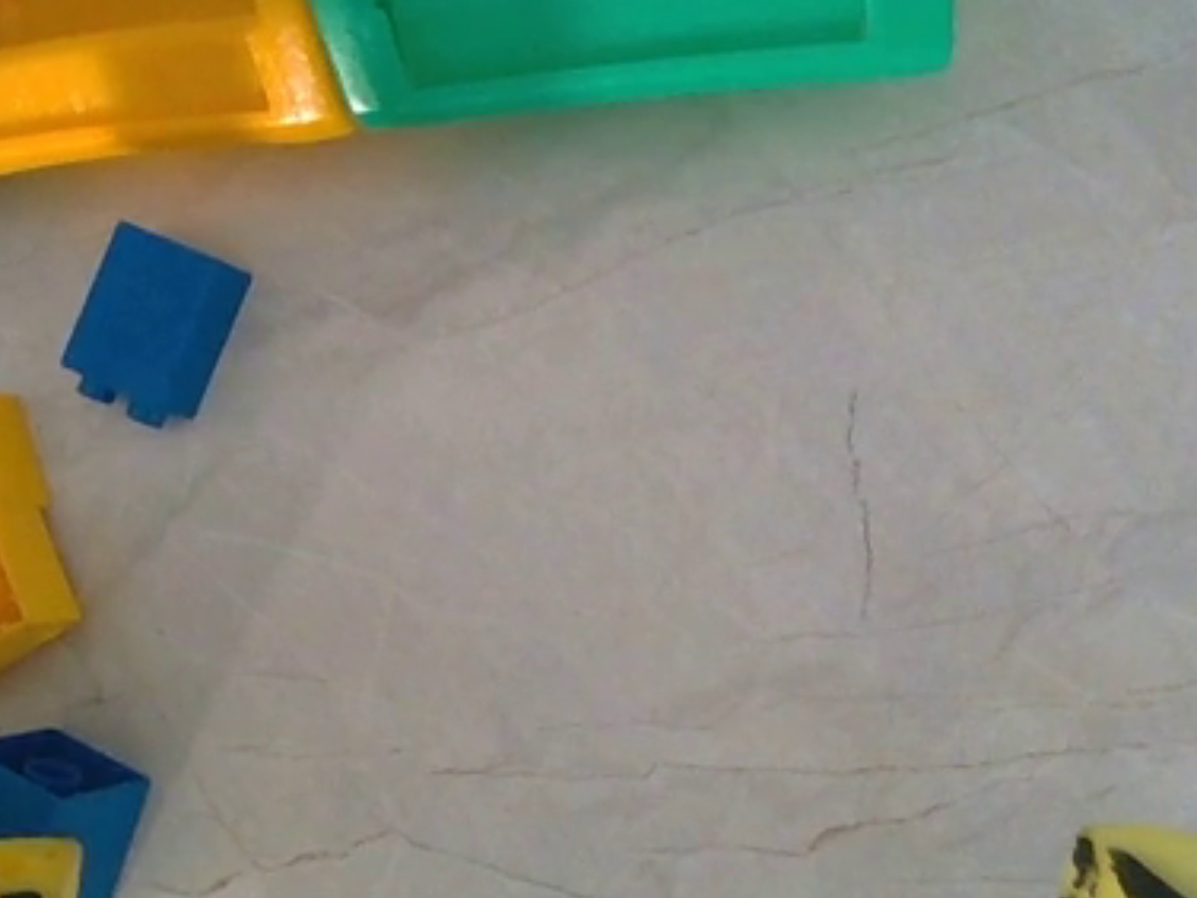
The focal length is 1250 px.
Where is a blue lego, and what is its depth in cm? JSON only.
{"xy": [163, 299], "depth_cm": 29.3}
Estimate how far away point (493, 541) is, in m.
0.28
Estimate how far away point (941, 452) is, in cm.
24.7
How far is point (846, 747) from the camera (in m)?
0.25
